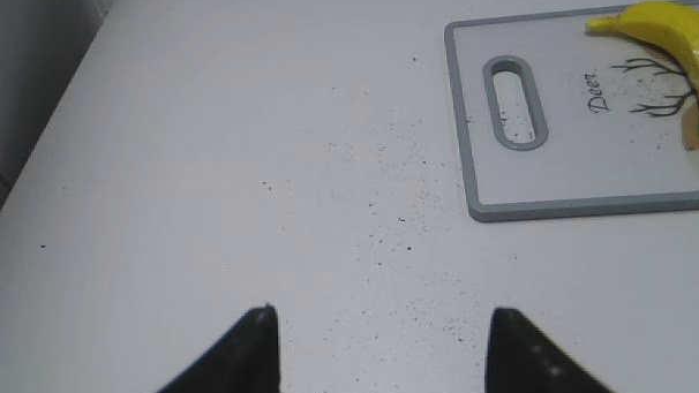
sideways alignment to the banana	24.2 centimeters to the right.
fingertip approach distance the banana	34.7 centimeters.
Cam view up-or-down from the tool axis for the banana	Up.
